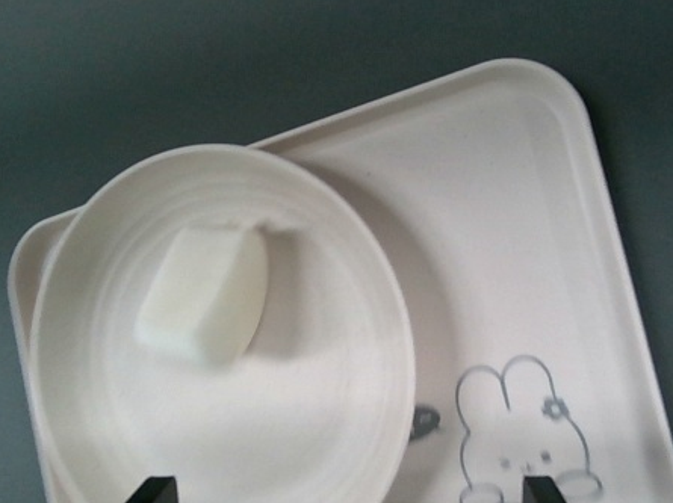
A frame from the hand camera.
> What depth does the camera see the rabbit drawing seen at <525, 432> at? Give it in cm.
The estimated depth of the rabbit drawing seen at <525, 432> from the camera is 23.4 cm.
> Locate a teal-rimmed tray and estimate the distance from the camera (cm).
I can't spot any teal-rimmed tray.
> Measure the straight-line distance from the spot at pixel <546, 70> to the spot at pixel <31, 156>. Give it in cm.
The vector from the spot at pixel <546, 70> to the spot at pixel <31, 156> has a length of 27.9 cm.
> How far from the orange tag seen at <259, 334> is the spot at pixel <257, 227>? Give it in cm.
I don't see the orange tag anywhere in the frame.
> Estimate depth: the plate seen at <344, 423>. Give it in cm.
The camera depth at the plate seen at <344, 423> is 25.8 cm.
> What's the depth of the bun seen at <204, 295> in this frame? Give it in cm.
From the lens, the bun seen at <204, 295> is about 25.3 cm away.
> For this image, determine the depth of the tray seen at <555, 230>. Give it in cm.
The tray seen at <555, 230> lies at roughly 23.5 cm from the camera.
